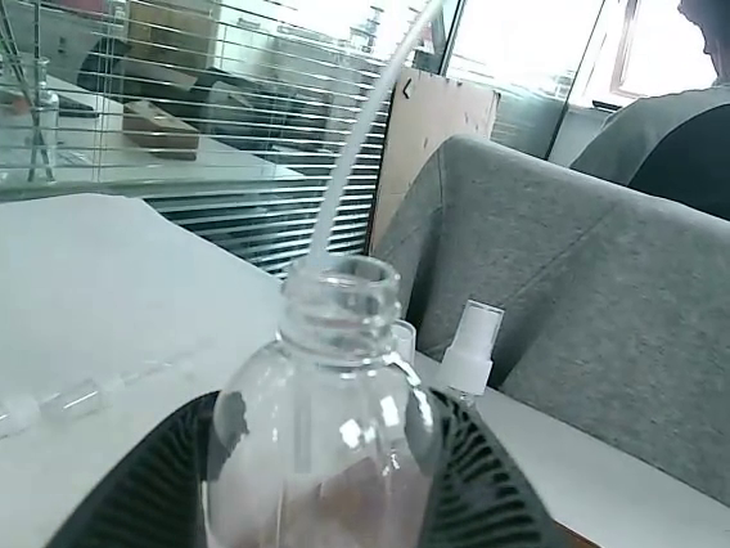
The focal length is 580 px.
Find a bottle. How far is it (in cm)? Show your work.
Location: (325, 449)
Opposite edges: (211, 436), (441, 436)
Apparent size = 441 − 211 = 230 px
Real size ≈ 4.4 cm
Depth = focal length × real size ÷ apparent size = 580 × 4.4 ÷ 230 = 11.1 cm
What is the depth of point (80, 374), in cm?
40.0
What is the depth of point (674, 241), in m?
0.419
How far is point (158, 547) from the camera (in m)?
0.086
